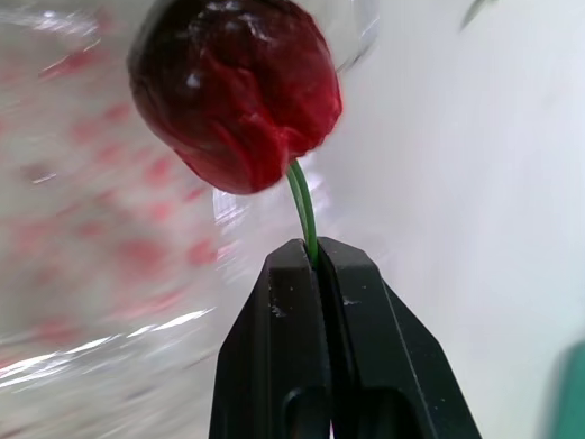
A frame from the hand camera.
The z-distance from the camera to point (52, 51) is 135 mm.
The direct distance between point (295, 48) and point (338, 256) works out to 37 mm.
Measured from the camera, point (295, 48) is 76 mm away.
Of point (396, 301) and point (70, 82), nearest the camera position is point (396, 301).
